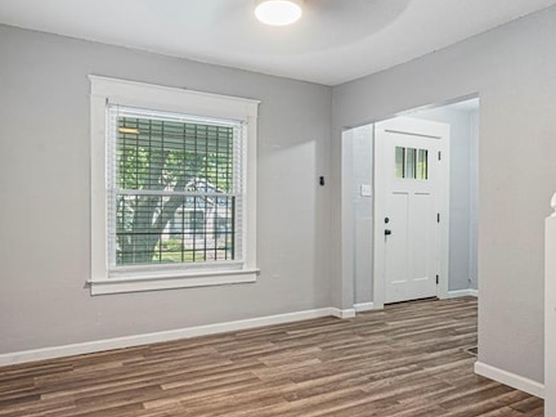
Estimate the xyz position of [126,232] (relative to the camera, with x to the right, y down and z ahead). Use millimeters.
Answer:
(-1347, 214, 4025)

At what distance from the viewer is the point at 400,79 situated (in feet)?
13.7

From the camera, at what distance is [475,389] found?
9.91 ft

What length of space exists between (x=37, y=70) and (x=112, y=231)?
1.42 metres

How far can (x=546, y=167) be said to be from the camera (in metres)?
2.92

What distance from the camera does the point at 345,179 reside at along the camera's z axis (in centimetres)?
504

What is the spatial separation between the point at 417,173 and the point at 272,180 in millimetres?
2446

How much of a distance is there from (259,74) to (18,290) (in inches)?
116

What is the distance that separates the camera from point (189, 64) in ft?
14.0

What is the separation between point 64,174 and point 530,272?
3626mm

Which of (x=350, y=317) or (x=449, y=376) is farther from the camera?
(x=350, y=317)

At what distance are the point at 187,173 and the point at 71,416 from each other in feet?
7.50

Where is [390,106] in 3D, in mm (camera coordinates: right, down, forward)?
(1091, -988, 4301)

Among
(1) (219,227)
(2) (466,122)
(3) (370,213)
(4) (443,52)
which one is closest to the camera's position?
(4) (443,52)

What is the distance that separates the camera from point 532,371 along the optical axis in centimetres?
297

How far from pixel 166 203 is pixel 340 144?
2043 millimetres

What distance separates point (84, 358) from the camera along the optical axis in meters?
3.66

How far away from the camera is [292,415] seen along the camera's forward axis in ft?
8.65

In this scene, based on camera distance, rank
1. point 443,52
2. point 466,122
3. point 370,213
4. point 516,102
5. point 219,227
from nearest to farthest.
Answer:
1. point 516,102
2. point 443,52
3. point 219,227
4. point 370,213
5. point 466,122

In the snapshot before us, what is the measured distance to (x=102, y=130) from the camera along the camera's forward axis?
385 centimetres

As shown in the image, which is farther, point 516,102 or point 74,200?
point 74,200

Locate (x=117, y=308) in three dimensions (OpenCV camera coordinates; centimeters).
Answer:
(-139, 87, 392)
